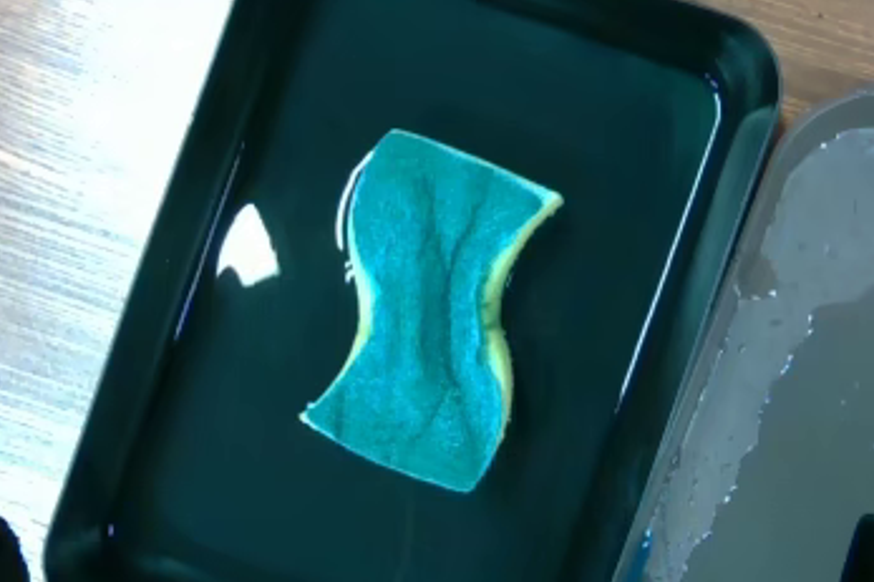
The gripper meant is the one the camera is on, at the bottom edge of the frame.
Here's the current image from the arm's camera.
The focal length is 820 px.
[INFO] the black container at pixel (212, 371) left-right relation to gripper: left
[INFO] forward gap from the gripper tips along the gripper's pointing direction to the black container at pixel (212, 371): 20 cm
